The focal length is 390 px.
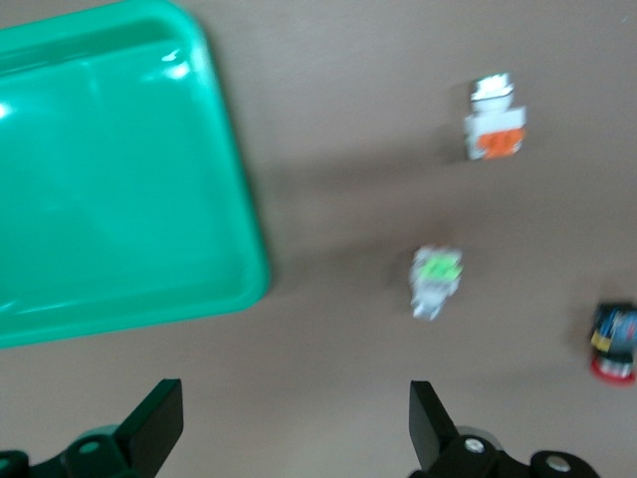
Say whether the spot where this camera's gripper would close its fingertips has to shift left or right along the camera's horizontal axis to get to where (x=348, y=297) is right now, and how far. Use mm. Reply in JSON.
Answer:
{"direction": "right", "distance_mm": 38}

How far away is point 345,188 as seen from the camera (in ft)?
1.153

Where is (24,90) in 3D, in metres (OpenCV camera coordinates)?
(-0.256, -0.132, 0.330)

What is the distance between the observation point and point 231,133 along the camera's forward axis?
12.39 inches

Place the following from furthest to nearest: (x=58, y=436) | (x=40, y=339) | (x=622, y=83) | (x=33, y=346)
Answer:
(x=58, y=436) → (x=33, y=346) → (x=40, y=339) → (x=622, y=83)

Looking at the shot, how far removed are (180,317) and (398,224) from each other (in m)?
0.229

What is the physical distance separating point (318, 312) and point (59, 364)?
30.6 cm

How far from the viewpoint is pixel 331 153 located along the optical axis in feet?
1.117

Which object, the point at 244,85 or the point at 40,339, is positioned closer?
the point at 244,85

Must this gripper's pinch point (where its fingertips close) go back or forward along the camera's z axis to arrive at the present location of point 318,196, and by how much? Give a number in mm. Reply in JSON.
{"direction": "forward", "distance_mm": 191}

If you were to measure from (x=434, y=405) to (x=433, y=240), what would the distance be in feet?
0.838

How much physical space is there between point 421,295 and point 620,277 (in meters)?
0.198

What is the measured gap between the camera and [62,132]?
342 mm

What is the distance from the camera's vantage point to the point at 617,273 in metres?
0.372

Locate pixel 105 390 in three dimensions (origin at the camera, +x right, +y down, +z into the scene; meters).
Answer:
(-0.253, 0.172, 0.447)

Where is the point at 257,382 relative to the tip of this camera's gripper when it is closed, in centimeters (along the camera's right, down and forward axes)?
(-6.2, 9.5, 27.0)

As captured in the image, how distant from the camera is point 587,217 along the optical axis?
35.3cm

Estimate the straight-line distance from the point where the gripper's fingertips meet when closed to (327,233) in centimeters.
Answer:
21.6

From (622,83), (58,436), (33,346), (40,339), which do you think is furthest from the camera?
(58,436)

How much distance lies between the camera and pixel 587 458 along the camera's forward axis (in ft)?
1.499

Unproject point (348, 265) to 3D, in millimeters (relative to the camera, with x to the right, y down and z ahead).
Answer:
(27, 22, 378)

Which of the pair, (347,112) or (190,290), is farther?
(190,290)

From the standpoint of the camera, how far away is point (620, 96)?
12.43 inches

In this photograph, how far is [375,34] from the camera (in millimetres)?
306

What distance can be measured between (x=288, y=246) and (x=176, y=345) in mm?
173

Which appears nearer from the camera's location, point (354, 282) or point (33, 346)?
point (354, 282)

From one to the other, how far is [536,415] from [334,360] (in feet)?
0.796
